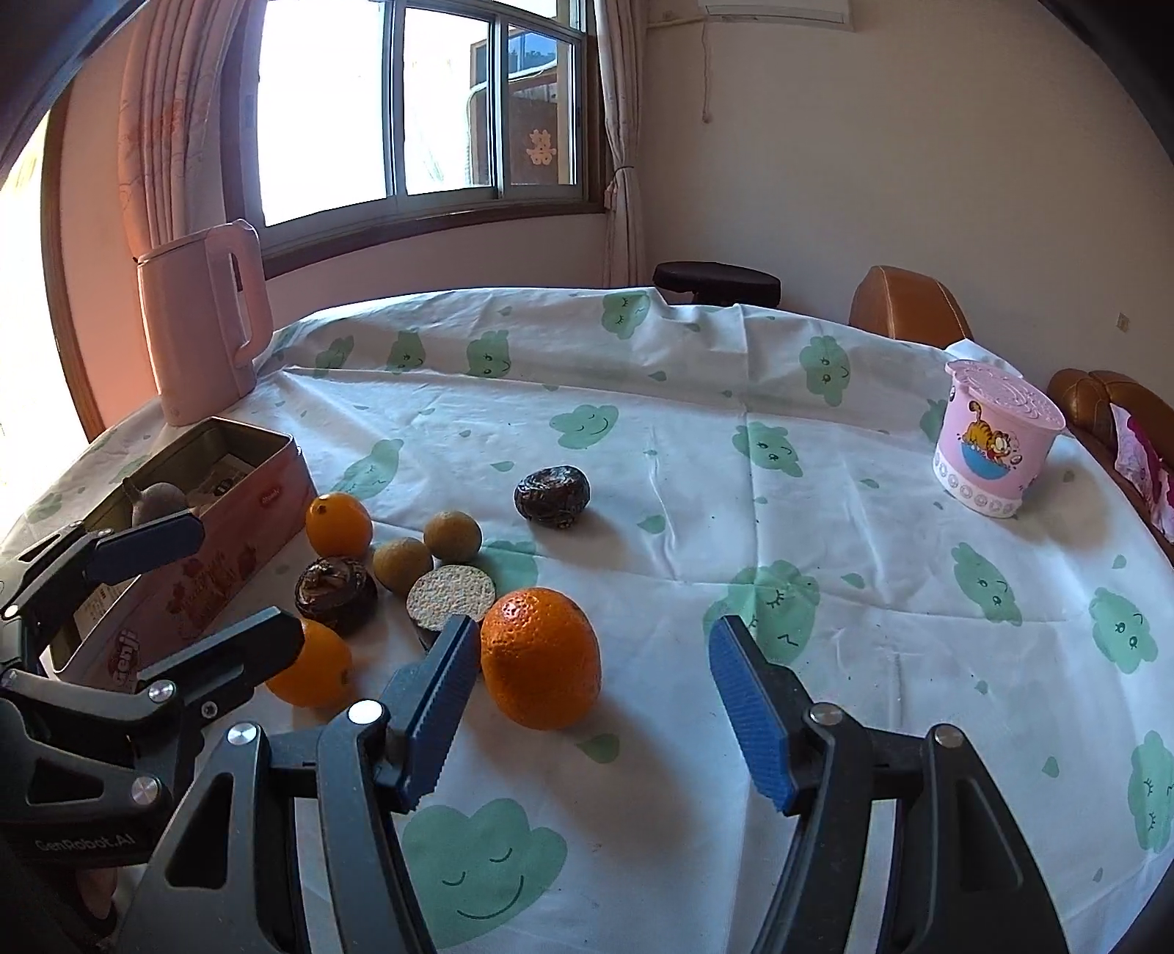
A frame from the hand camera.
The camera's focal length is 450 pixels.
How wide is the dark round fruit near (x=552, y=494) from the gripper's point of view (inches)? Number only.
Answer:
1.5
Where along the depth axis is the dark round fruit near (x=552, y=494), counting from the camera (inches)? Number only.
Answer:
8.4
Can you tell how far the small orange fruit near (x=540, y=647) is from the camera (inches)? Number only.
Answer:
4.9
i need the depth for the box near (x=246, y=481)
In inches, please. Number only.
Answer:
7.2
